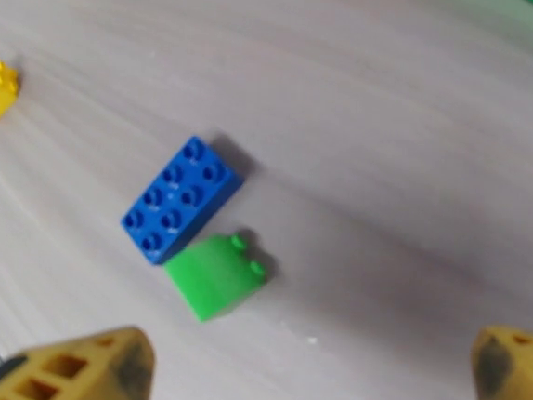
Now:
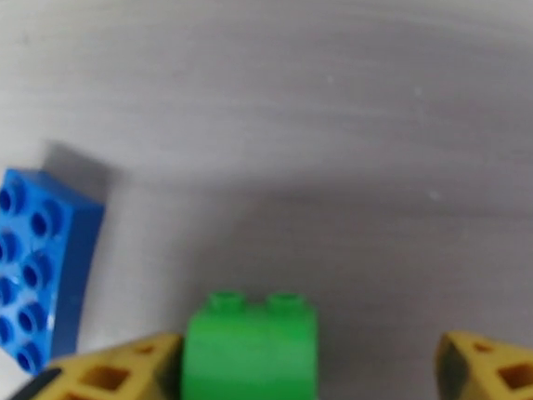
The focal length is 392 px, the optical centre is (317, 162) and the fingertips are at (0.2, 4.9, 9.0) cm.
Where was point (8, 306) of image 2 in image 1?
[157, 208]
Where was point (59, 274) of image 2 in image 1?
[206, 204]
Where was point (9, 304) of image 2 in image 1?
[156, 208]
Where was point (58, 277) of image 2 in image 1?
[204, 205]
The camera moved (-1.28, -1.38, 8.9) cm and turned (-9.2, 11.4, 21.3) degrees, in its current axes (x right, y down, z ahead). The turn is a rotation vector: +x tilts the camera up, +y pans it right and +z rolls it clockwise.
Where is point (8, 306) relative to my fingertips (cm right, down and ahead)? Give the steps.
Match in image 1: (157, 208)
Lens distortion: too large to triangulate
Depth: about 8.4 cm
Right of the camera: about -9.7 cm
Down from the camera: about 4.5 cm
From the fingertips = (right, down, depth) - fingertips = (-9.7, 4.5, 8.4) - (0.2, 4.9, 9.0) = (-9.9, -0.4, -0.6) cm
Would closing now pinch that exact spot? no
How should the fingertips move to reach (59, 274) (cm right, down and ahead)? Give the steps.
Match in image 1: (206, 204)
Lens distortion: too large to triangulate
Depth: about 8.5 cm
Right of the camera: about -7.1 cm
Down from the camera: about 3.1 cm
From the fingertips = (right, down, depth) - fingertips = (-7.1, 3.1, 8.5) - (0.2, 4.9, 9.0) = (-7.3, -1.8, -0.5) cm
Would closing now pinch that exact spot? no
